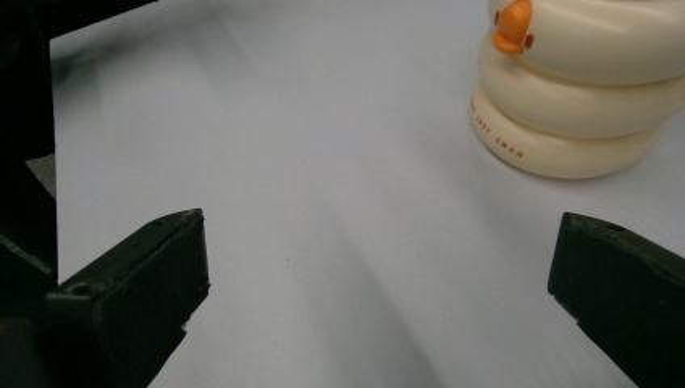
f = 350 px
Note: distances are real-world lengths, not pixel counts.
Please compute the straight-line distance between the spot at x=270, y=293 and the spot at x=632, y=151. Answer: 20.6cm
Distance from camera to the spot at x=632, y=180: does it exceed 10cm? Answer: yes
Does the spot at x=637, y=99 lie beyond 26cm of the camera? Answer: no
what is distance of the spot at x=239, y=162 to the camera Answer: 25.3cm
